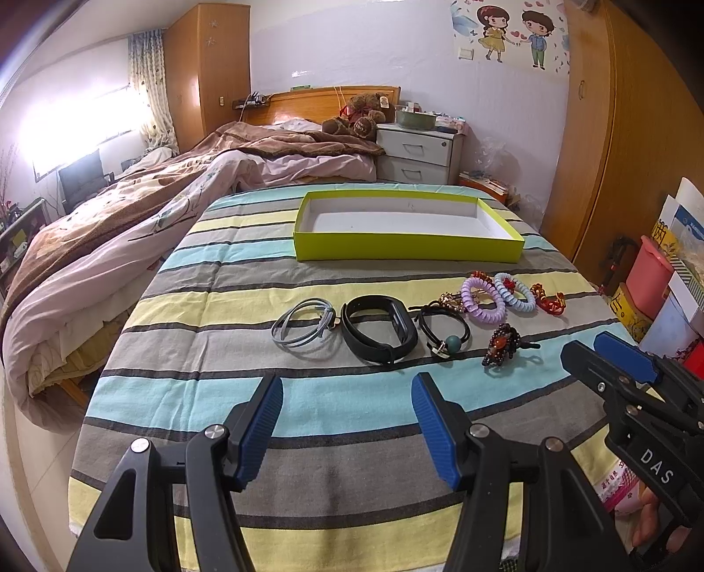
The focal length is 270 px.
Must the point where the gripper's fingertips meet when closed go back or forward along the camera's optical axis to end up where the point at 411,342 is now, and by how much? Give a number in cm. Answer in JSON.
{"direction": "forward", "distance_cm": 6.0}

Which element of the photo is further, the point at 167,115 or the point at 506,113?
the point at 167,115

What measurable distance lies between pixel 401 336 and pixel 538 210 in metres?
1.740

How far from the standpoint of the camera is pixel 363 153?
1169 mm

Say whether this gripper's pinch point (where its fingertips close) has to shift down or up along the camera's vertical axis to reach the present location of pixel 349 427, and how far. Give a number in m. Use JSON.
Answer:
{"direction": "down", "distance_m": 0.038}

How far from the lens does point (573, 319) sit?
224mm

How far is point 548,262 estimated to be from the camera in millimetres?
305

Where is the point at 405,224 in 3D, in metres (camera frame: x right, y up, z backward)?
(0.079, 0.118, -0.362)

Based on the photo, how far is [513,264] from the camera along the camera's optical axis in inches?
11.71

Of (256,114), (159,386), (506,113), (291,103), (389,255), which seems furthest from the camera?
(256,114)

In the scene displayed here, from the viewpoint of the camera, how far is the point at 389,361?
7.45 inches

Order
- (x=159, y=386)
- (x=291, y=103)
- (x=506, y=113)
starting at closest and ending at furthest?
(x=159, y=386) → (x=506, y=113) → (x=291, y=103)

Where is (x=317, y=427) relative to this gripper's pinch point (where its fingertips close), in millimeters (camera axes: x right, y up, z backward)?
(-19, -39, -24)

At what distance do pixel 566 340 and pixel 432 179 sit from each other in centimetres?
122.2

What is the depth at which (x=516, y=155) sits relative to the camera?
1210 mm

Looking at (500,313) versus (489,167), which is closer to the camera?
(500,313)

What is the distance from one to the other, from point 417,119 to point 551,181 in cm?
92.9

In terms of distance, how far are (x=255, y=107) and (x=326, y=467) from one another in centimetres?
256.9

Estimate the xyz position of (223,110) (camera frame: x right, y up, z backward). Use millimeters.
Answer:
(-1098, 1730, -1702)

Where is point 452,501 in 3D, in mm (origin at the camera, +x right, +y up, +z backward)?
(58, -108, -114)

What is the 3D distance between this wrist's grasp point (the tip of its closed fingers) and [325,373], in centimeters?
5.9

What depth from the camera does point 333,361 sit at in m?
0.194

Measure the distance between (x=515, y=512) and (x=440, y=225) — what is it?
0.356 meters

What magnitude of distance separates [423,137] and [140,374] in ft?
4.462

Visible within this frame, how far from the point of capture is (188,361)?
18.5 centimetres

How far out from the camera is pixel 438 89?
1.206 metres
